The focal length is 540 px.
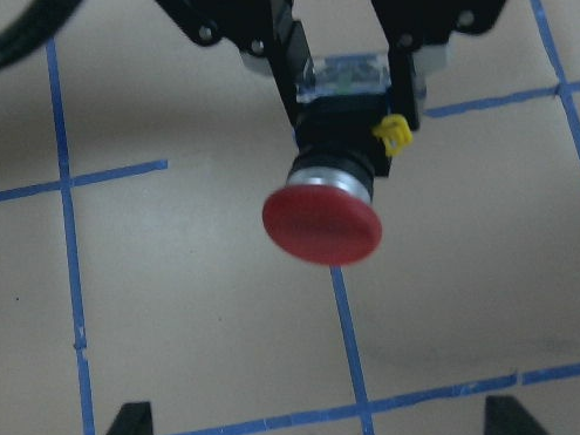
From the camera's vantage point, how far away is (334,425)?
1.507 ft

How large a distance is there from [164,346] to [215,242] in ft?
0.337

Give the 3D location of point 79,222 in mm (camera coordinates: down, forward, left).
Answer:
(4, 510, 200)

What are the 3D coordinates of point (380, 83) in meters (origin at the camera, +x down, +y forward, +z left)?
(-0.047, 0.193, -0.032)

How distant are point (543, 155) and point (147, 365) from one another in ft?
1.317

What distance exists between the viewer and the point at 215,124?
1.704 ft

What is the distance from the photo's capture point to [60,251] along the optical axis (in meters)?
0.506

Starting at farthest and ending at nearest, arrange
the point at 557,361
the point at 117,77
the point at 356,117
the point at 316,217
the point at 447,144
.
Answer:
1. the point at 117,77
2. the point at 447,144
3. the point at 557,361
4. the point at 356,117
5. the point at 316,217

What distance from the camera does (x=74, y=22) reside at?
1.816ft

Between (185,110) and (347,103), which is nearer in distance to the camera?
(347,103)

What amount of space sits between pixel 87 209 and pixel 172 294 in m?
0.119

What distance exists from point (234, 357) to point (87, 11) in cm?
38.1

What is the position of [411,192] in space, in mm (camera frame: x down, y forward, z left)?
(-22, 493, -110)

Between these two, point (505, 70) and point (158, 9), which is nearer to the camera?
point (505, 70)

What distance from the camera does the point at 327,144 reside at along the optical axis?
0.610ft

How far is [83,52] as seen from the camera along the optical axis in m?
0.545

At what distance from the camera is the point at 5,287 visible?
0.502 meters

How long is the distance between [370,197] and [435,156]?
345 millimetres

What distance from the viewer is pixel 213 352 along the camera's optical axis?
47.8cm

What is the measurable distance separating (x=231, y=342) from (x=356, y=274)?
0.126m

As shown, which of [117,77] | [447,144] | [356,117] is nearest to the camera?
[356,117]

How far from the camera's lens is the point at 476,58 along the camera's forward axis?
51.4 cm

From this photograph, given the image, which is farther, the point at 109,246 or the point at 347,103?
the point at 109,246
